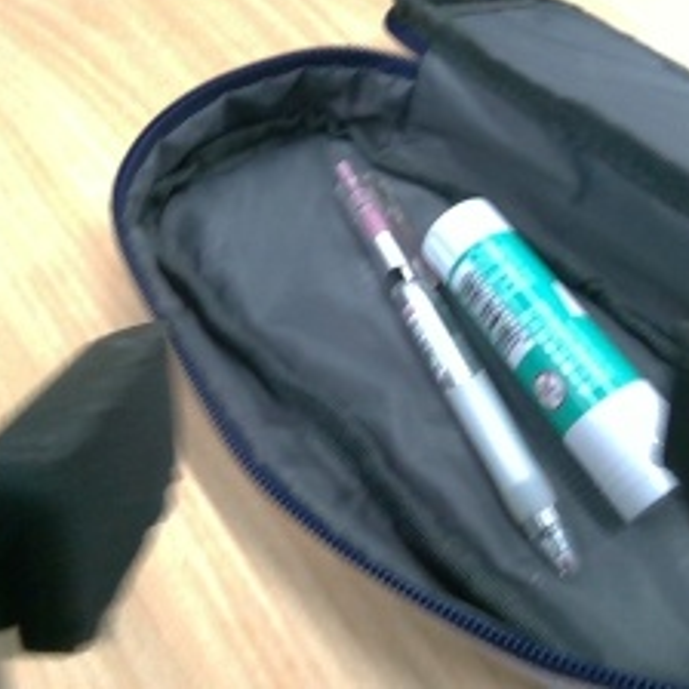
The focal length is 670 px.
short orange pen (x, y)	short orange pen not found
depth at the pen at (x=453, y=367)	185 millimetres
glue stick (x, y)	(x=552, y=355)
